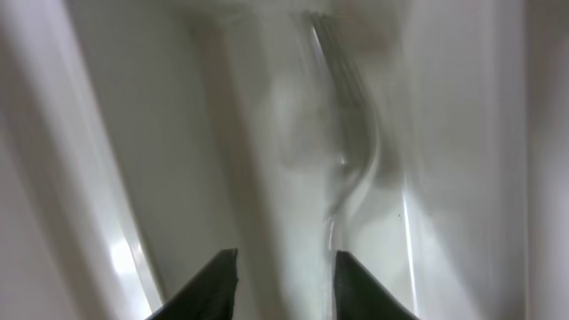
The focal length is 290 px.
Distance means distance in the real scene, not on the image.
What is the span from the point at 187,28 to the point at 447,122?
0.10 metres

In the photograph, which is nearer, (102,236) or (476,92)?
(476,92)

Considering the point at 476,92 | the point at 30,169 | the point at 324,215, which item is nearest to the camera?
the point at 476,92

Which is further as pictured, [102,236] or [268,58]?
[102,236]

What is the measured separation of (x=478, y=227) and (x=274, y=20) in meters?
0.11

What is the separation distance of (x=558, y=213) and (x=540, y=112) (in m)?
0.04

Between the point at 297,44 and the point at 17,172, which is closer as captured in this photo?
the point at 297,44

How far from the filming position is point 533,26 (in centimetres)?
9.3

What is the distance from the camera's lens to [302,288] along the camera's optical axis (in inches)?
5.19

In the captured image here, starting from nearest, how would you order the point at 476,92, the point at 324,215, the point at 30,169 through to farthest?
the point at 476,92, the point at 324,215, the point at 30,169

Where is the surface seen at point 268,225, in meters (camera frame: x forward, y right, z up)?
(0.127, -0.006, -0.029)

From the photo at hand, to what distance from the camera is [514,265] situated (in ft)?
0.37

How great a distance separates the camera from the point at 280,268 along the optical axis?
131mm

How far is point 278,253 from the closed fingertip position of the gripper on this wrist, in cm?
3.5

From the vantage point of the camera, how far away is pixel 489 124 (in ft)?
0.34

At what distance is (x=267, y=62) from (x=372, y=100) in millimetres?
42

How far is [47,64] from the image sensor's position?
127 mm

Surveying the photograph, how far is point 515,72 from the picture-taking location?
98 mm

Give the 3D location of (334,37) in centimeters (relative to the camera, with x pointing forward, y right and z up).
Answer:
(10.2, 1.9, 4.3)

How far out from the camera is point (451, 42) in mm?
97

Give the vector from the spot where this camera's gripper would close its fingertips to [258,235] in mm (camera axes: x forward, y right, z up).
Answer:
(34, -10, 1)

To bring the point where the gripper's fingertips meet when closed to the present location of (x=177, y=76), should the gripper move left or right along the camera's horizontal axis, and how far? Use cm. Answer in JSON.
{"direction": "left", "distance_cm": 4.1}

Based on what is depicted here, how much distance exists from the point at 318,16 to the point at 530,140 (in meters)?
0.09

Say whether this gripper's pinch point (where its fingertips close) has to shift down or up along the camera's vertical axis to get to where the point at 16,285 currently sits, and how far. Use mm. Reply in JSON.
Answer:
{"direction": "down", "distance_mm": 26}

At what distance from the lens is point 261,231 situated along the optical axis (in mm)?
128

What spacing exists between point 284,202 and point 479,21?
0.311 feet

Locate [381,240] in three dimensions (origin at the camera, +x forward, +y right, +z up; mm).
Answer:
(120, 42, -34)
